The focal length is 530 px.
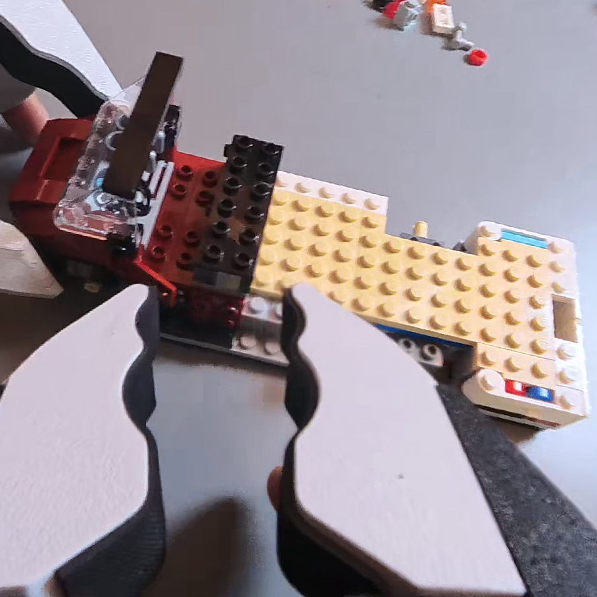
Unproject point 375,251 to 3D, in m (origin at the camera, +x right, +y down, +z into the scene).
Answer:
(0.023, -0.015, 0.180)

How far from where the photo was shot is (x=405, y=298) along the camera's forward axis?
0.174 metres

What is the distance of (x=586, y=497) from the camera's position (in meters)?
0.177

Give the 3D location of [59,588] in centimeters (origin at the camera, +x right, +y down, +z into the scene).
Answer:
(-2.9, 3.5, 5.8)

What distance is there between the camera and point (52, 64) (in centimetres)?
14.9

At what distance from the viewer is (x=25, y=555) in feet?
0.196

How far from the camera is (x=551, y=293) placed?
187 mm

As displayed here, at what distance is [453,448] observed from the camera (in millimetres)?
84

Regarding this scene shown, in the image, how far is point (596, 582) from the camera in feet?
0.220

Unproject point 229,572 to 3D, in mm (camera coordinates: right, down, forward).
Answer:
(-20, 75, 140)

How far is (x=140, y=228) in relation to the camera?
0.145 metres

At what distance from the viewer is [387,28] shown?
0.886ft
